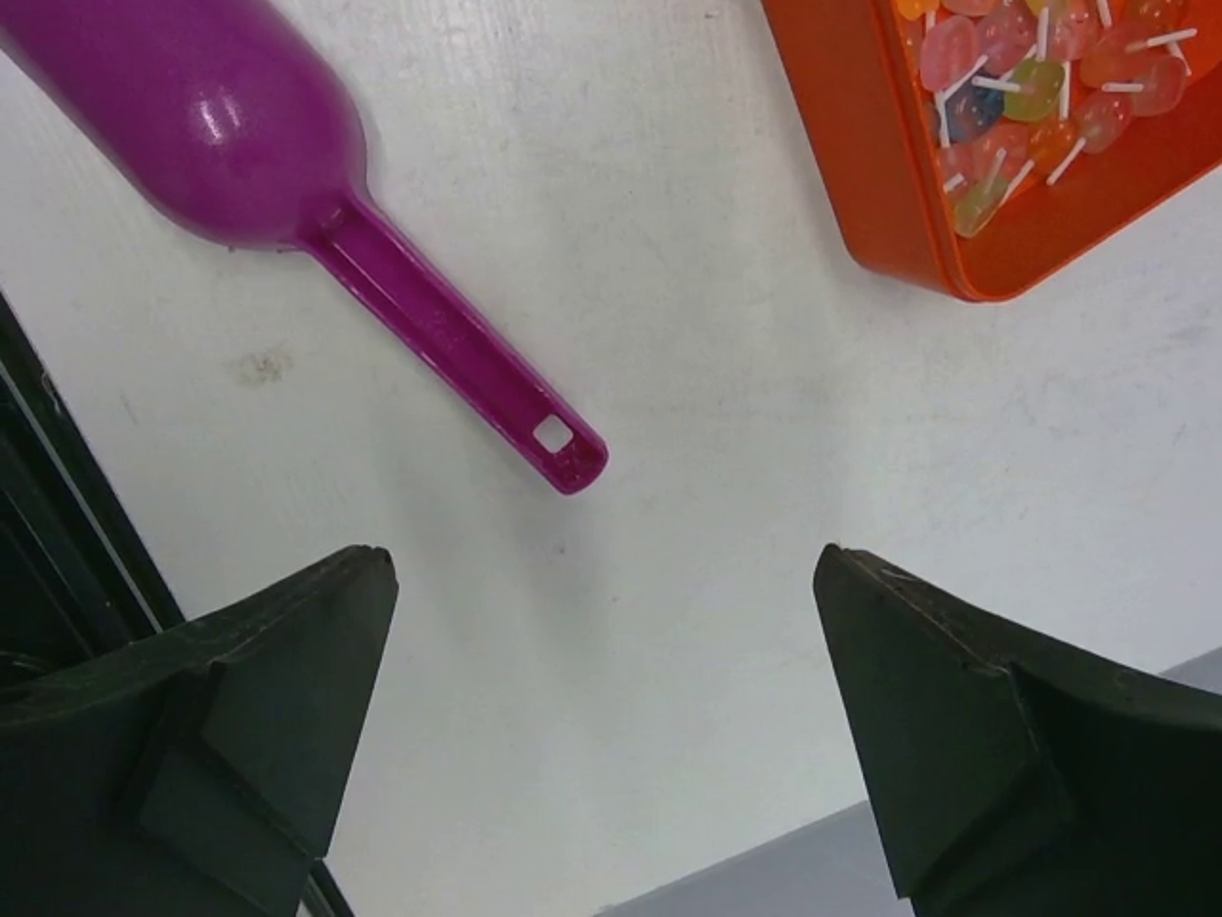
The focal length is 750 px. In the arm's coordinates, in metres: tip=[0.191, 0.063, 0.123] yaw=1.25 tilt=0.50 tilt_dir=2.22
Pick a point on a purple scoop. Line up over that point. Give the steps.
Purple scoop: pixel (449, 344)
Spot straight below the gripper: (492, 362)
Offset right in the image ≈ -0.013 m
Offset up in the image ≈ 0.007 m
Image right, in the arm's axes = (cos(yaw), sin(yaw)) = (cos(1.25), sin(1.25)) = (0.315, 0.949)
Image up, in the arm's axes = (-sin(yaw), cos(yaw)) = (-0.949, 0.315)
Move = offset right × image right + offset up × image up = -0.013 × (0.315, 0.949) + 0.007 × (-0.949, 0.315) = (-0.011, -0.010) m
New position = tip + move = (0.191, 0.063) + (-0.011, -0.010) = (0.180, 0.053) m
Distance to move = √((-0.011)² + (-0.010)²) = 0.015 m
Lined up already (within 0.02 m)? 0.015 < 0.02, so yes
